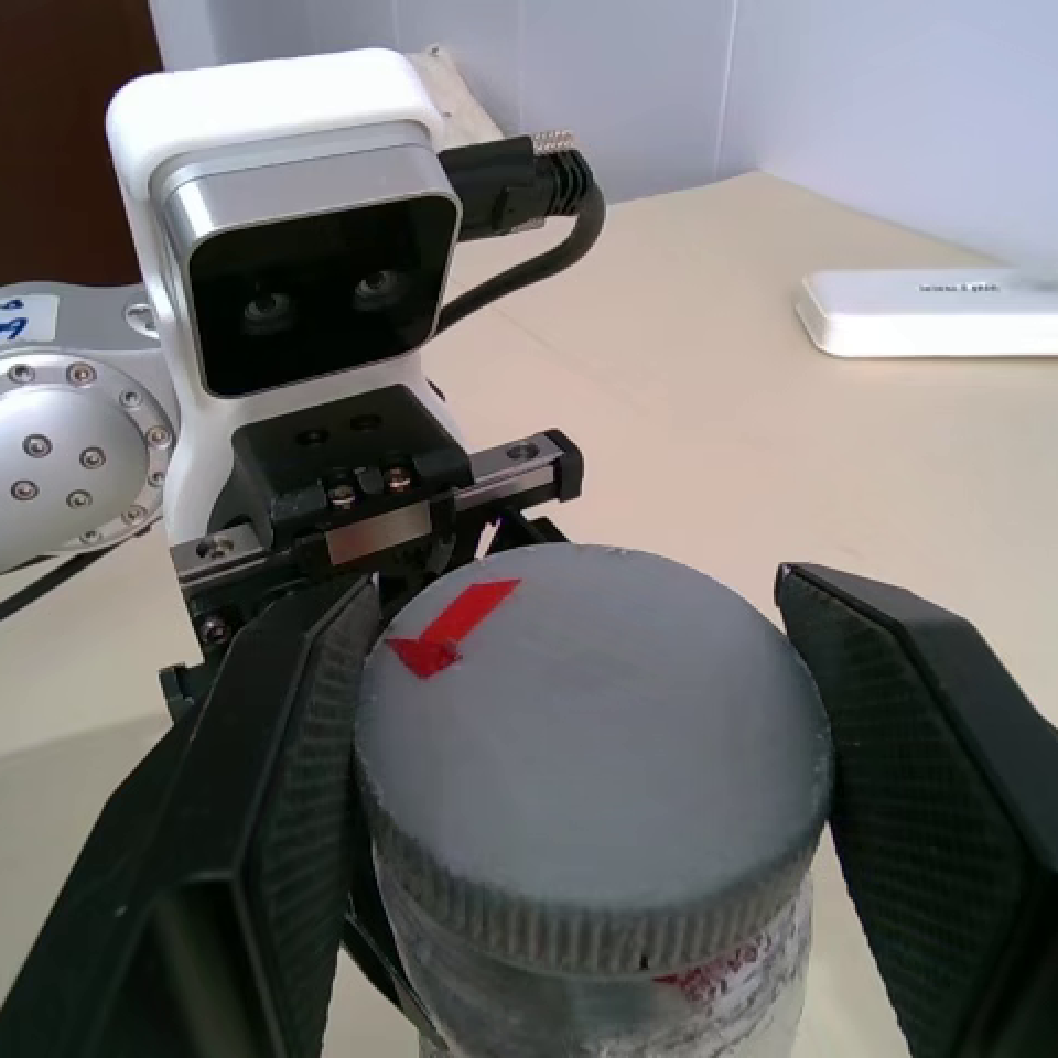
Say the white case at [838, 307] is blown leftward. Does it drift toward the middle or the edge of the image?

the middle

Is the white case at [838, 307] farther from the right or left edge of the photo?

left

